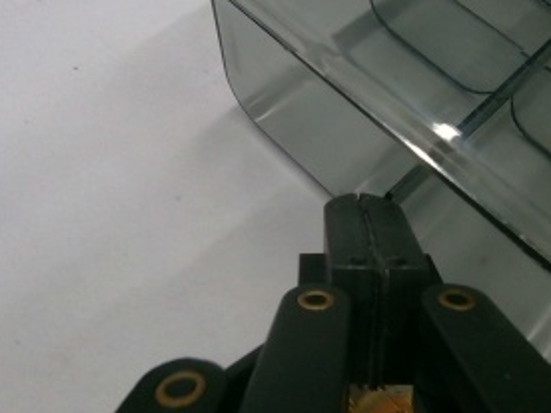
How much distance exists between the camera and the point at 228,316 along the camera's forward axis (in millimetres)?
113

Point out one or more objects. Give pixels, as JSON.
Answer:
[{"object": "box wall", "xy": [312, 116]}]

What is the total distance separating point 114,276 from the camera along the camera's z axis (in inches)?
4.61

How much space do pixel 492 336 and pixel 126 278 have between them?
0.297 feet

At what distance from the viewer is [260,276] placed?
0.384 feet

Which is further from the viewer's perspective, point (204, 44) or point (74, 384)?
point (204, 44)

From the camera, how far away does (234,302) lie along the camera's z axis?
0.114 m

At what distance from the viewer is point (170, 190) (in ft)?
0.418

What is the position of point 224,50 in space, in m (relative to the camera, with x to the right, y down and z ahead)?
(-0.016, -0.051, 0.145)

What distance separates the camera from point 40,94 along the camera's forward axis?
140 mm

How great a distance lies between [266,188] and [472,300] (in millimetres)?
73

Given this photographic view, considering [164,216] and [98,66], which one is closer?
[164,216]

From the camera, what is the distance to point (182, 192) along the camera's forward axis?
127 millimetres

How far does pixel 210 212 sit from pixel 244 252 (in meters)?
0.015

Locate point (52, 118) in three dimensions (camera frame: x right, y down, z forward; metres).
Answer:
(-0.067, -0.027, 0.137)

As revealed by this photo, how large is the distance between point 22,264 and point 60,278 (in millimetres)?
11

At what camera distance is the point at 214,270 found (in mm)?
118

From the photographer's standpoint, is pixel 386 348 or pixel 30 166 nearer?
pixel 386 348
